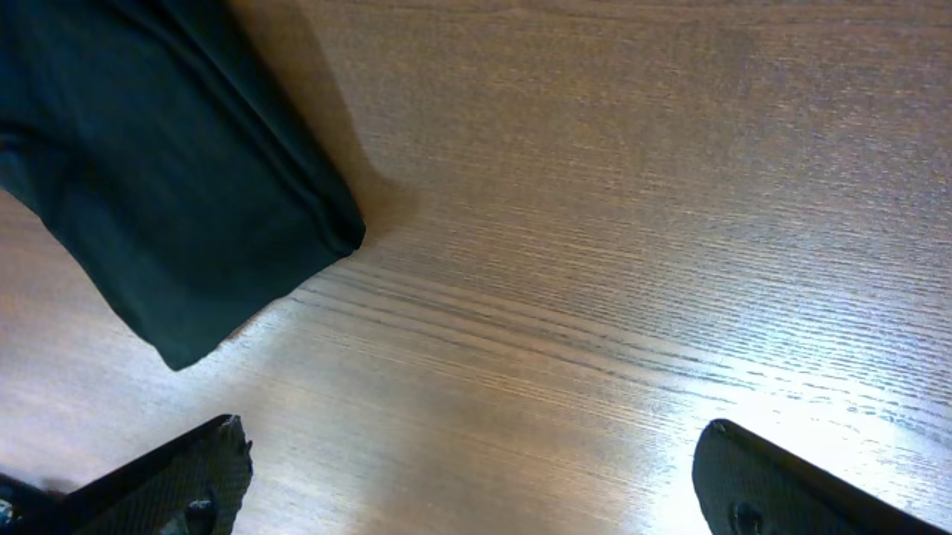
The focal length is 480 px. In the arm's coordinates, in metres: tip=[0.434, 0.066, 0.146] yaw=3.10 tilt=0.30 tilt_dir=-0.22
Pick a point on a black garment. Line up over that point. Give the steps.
Black garment: at (170, 171)
Where the gripper would land: (567, 225)
Offset right in the image ≈ -0.235 m
Offset up in the image ≈ 0.012 m
Image right, in the arm's axes = (cos(yaw), sin(yaw)) = (cos(3.10), sin(3.10)) = (-0.999, 0.042)
Image up, in the arm's axes = (-sin(yaw), cos(yaw)) = (-0.042, -0.999)
Move = offset right × image right + offset up × image up = -0.235 × (-0.999, 0.042) + 0.012 × (-0.042, -0.999) = (0.234, -0.022) m
New position = tip + move = (0.434, 0.066) + (0.234, -0.022) = (0.668, 0.044) m
Distance to move = √(0.234² + (-0.022)²) = 0.235 m
Lined up to begin with (within 0.02 m)? 0.235 ≥ 0.02, so no
